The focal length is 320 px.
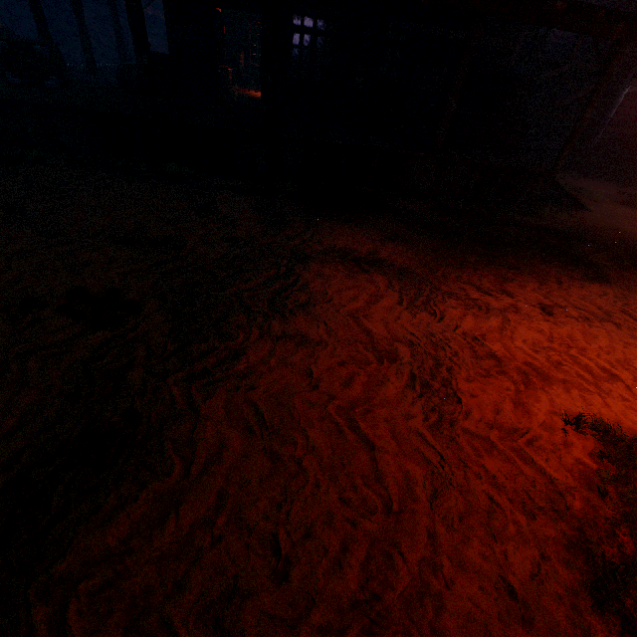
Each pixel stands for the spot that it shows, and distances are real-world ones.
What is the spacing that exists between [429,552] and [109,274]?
164 inches

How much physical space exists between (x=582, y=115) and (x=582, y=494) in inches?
338

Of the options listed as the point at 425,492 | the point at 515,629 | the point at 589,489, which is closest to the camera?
the point at 515,629

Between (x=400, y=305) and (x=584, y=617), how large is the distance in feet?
9.83

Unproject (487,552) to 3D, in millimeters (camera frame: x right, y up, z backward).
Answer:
(1073, -1491, -2025)

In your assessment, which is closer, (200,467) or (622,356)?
(200,467)

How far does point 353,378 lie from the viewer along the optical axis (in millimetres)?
3023

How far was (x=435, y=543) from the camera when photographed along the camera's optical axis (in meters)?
2.04

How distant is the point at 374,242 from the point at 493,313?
2.24 metres

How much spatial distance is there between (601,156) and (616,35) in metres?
9.64

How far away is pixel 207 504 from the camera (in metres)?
2.04

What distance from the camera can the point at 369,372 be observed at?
3125mm

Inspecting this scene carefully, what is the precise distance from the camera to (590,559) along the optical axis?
2059mm

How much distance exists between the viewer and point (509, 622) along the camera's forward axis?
5.75ft

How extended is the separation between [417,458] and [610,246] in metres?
7.67

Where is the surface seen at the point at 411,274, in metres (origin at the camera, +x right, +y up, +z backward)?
(1.41, 0.67, -4.82)

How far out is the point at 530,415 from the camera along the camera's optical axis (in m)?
2.93

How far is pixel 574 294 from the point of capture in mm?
4945

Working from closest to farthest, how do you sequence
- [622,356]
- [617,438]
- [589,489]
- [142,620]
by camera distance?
[142,620], [589,489], [617,438], [622,356]

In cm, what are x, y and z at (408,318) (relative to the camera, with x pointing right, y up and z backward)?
(110, -1, -390)

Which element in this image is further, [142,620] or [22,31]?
[22,31]

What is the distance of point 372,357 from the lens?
3254 millimetres

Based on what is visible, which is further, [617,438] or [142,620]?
[617,438]
